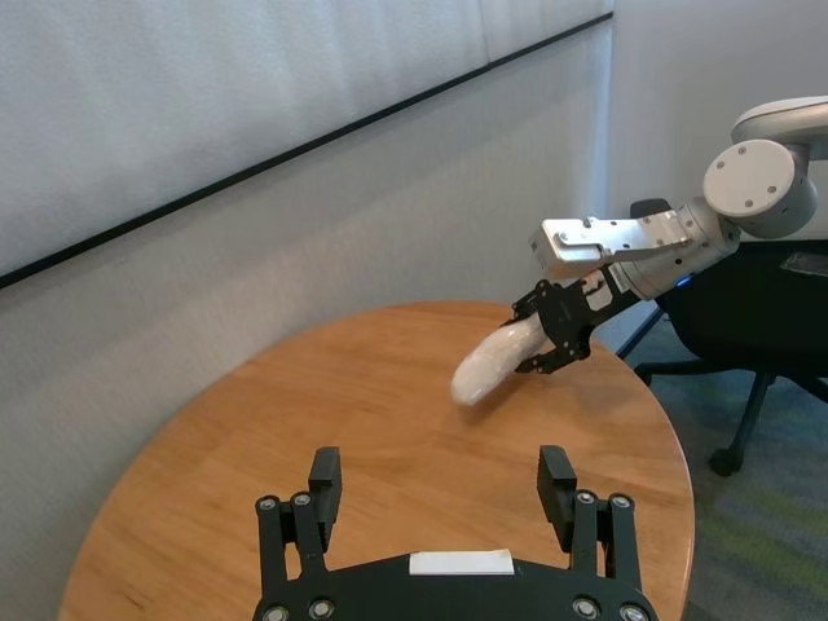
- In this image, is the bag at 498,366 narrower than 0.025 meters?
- Nope.
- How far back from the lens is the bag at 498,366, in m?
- 0.512 meters.
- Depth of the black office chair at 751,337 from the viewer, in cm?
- 98.5 centimeters.
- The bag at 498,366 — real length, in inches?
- 4.6 inches.
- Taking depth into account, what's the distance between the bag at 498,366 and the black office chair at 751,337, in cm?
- 74.9 centimeters.
